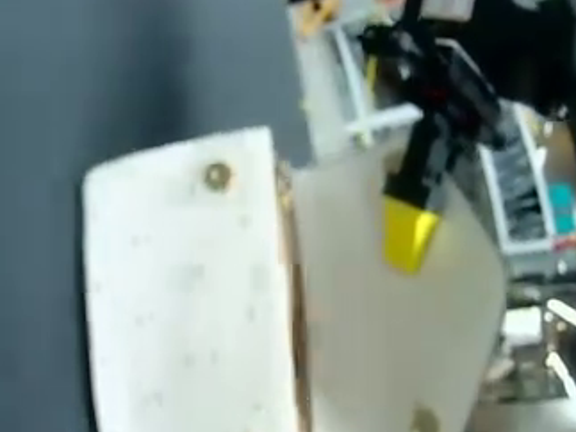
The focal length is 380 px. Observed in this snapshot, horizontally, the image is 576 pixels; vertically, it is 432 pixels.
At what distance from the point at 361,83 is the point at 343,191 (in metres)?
3.441

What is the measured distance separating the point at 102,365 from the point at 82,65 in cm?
23.2

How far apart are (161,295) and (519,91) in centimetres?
22.4

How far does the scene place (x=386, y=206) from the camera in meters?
0.206

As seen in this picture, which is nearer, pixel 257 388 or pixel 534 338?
pixel 257 388

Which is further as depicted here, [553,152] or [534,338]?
[534,338]

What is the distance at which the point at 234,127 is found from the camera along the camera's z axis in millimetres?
421

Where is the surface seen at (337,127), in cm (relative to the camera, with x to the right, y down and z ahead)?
(40.2, -72.9, 302.8)

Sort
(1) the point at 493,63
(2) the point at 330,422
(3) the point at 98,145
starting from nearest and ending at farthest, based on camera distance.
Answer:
1. (1) the point at 493,63
2. (2) the point at 330,422
3. (3) the point at 98,145

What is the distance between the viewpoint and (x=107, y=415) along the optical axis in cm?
18.5

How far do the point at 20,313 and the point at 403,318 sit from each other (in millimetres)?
228

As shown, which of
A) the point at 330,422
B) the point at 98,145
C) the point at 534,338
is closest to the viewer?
the point at 330,422

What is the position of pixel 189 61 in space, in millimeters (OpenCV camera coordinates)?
(-100, -172, 379)

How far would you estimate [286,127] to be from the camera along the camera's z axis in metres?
0.526

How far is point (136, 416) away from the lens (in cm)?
18.1

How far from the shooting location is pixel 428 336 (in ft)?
0.643

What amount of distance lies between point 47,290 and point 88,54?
196mm

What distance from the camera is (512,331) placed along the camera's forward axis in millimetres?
3350

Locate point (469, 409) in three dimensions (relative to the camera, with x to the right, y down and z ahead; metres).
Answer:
(0.104, 0.100, 0.173)

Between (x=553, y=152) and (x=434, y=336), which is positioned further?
(x=553, y=152)

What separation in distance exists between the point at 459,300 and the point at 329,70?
3310 mm

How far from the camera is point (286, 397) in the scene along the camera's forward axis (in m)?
0.172

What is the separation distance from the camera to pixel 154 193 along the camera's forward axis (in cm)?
21.1
